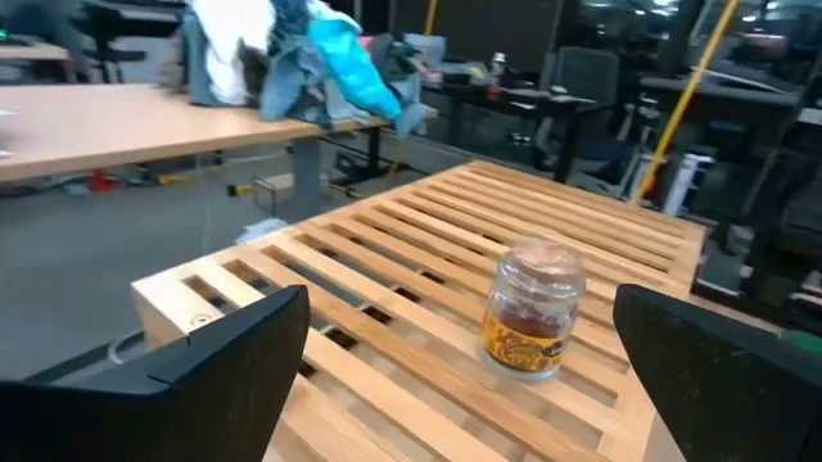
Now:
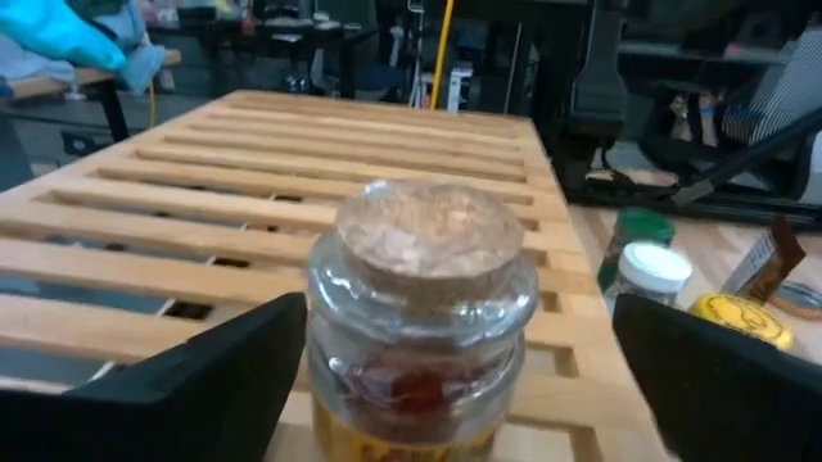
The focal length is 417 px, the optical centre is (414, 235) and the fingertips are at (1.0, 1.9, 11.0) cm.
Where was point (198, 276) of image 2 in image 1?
[441, 265]
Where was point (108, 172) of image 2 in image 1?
[402, 200]
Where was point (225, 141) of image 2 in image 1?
[462, 195]
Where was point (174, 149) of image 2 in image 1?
[433, 193]
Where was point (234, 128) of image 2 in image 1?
[470, 187]
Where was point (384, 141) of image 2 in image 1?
[568, 218]
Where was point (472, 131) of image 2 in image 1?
[645, 225]
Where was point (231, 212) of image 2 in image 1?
[461, 238]
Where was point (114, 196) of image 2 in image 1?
[405, 215]
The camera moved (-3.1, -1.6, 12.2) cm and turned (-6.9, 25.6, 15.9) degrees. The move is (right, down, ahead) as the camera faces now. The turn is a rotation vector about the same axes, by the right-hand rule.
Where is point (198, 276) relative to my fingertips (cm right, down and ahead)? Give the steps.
Match in image 1: (441, 265)
Lens distortion: small
With the camera's turn undone = (441, 265) rotated by (6.9, -25.6, -15.9) degrees = (250, 233)
Parallax in x = 250 - 198 = 52 px
Pixels from centre = 250 - 414 = -164 px
Depth = (focal length * move right - pixels from centre * move ahead) / parallax = (417 * (-3.1) - (-164) * 12.2) / 52 = (-1292.7 - (-2000.8)) / 52 = 708.1 / 52 = 13.6 cm
Right of the camera = (x - centre x) * depth / focal length = (198 - 414) * 13.6 / 417 = -7.0 cm
Down from the camera = (y - centre y) * depth / focal length = (276 - 235) * 13.6 / 417 = 1.3 cm
Offset = (right, down, depth) - fingertips = (-7.0, 1.3, 13.6) - (1.0, 1.9, 11.0) = (-8.0, -0.6, 2.6) cm
Would closing now pinch that exact spot? no
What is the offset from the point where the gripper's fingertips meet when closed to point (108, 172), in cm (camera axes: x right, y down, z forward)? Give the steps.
Match in image 1: (402, 200)
Lens distortion: small
With the camera's turn undone = (402, 200) rotated by (6.9, -25.6, -15.9) degrees = (181, 175)
Parallax in x = 181 - 108 = 73 px
Pixels from centre = 181 - 414 = -233 px
Depth = (focal length * move right - pixels from centre * move ahead) / parallax = (417 * (-3.1) - (-233) * 12.2) / 73 = (-1292.7 - (-2842.6)) / 73 = 1549.9 / 73 = 21.2 cm
Right of the camera: about -15.8 cm
Down from the camera: about -3.2 cm
Offset = (right, down, depth) - fingertips = (-15.8, -3.2, 21.2) - (1.0, 1.9, 11.0) = (-16.8, -5.1, 10.2) cm
Would closing now pinch that exact spot? no
